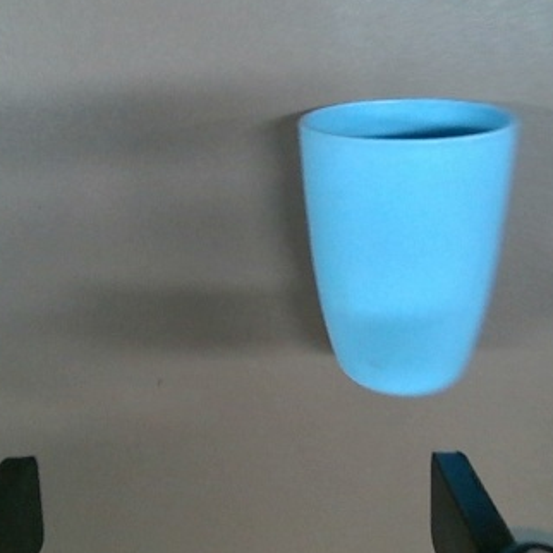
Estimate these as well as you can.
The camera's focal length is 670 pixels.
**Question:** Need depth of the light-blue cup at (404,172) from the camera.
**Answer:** 225 mm

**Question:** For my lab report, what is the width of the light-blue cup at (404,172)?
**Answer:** 71 mm

